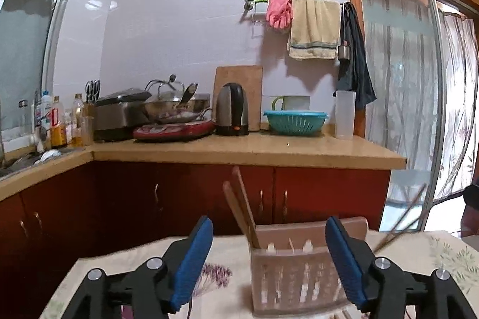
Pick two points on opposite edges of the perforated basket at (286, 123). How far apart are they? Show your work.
Physical span ≈ 24.0 cm
Edges: (268, 122), (324, 122)
Apparent span = 324 - 268 = 56 px
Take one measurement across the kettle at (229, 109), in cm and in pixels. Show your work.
Physical span ≈ 14.2 cm
Edges: (215, 109), (248, 109)
Apparent span = 248 - 215 = 33 px
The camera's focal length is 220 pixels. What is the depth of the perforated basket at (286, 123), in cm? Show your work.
Depth = focal length × physical span / apparent span = 220 × 24.0 / 56 = 94.3 cm
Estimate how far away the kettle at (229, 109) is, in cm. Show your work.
Depth = focal length × physical span / apparent span = 220 × 14.2 / 33 = 94.7 cm
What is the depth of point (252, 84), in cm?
107.9
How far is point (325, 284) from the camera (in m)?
0.277
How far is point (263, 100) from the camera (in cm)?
111.8
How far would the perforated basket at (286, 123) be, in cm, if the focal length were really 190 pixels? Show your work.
Depth = focal length × physical span / apparent span = 190 × 24.0 / 56 = 81.4 cm
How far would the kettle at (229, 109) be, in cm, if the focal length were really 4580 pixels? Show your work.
Depth = focal length × physical span / apparent span = 4580 × 14.2 / 33 = 1970.8 cm
